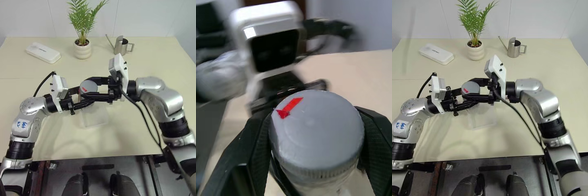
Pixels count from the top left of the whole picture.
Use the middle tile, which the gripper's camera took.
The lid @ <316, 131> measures 4 centimeters across.
